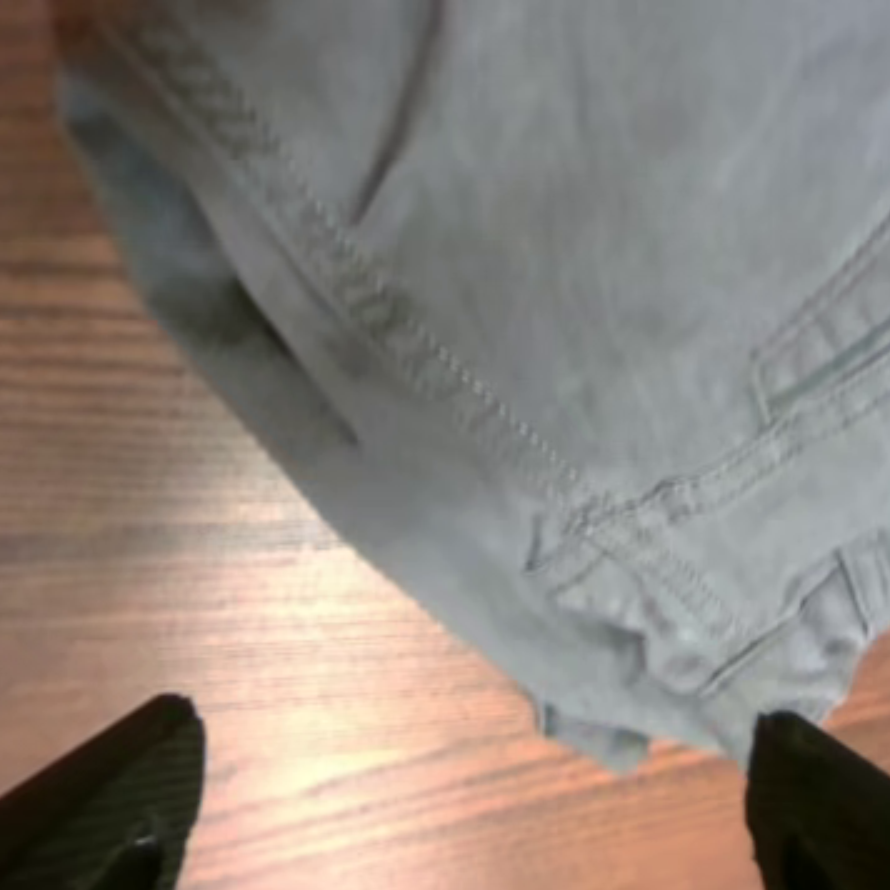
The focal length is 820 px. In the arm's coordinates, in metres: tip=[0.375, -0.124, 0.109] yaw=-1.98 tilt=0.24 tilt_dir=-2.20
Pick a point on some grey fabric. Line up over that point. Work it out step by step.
Grey fabric: pixel (723, 313)
Going straight down, the gripper lands at: (364, 362)
Gap right in the picture ≈ 0.094 m
Gap up in the picture ≈ 0.004 m
Picture right, in the arm's axes = (cos(yaw), sin(yaw)) = (cos(-1.98), sin(-1.98)) = (-0.398, -0.917)
Picture up, in the arm's axes = (-sin(yaw), cos(yaw)) = (0.917, -0.398)
Move = gap right * picture right + gap up * picture up = 0.094 * (-0.398, -0.917) + 0.004 * (0.917, -0.398) = (-0.034, -0.088) m
Goal = tip + move = (0.375, -0.124) + (-0.034, -0.088) = (0.341, -0.212) m
Distance to move = sqrt((-0.034)^2 + (-0.088)^2) = 0.094 m
Already lined up (within 0.02 m)? 0.094 >= 0.02, so no
